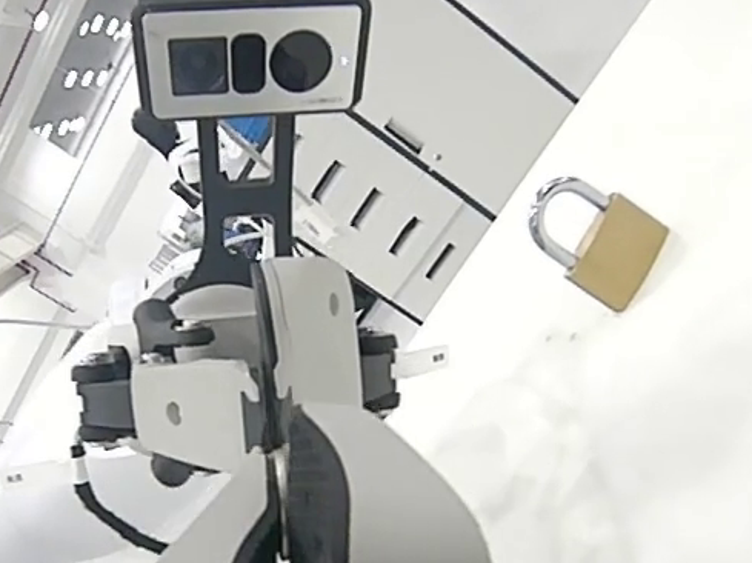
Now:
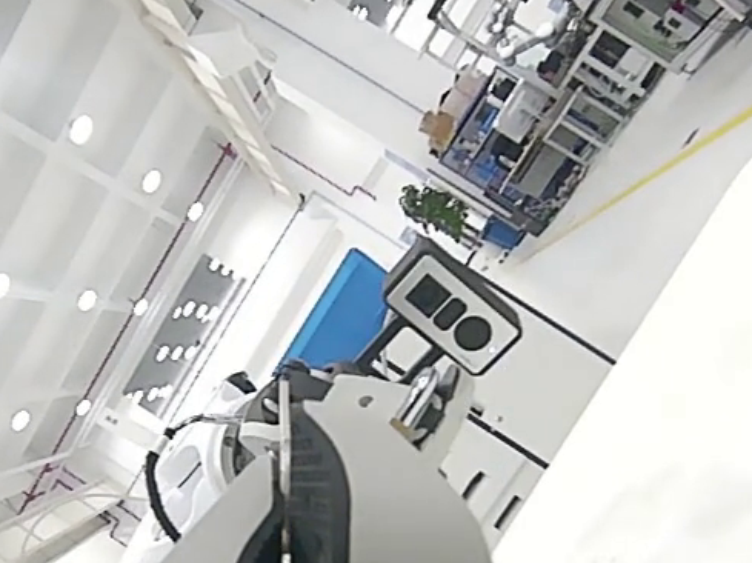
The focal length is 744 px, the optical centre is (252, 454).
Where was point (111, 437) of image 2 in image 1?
[21, 178]
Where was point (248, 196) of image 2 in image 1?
out of view
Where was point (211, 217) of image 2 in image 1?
out of view
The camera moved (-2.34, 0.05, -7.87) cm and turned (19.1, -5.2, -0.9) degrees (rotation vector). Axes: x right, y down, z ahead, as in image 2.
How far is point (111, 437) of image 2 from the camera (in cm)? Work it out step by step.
Same point in image 1: (21, 178)
Lens distortion: small
With the camera's turn undone = (21, 178) rotated by (-19.1, 5.2, 0.9) degrees = (108, 438)
Shift in x = 108 − 111 = -3 px, too small to triangulate
Depth by eye ≈ 612.4 cm
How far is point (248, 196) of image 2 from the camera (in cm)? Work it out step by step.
Same point in image 1: out of view, so can't triangulate
Depth by eye ≈ 603.5 cm
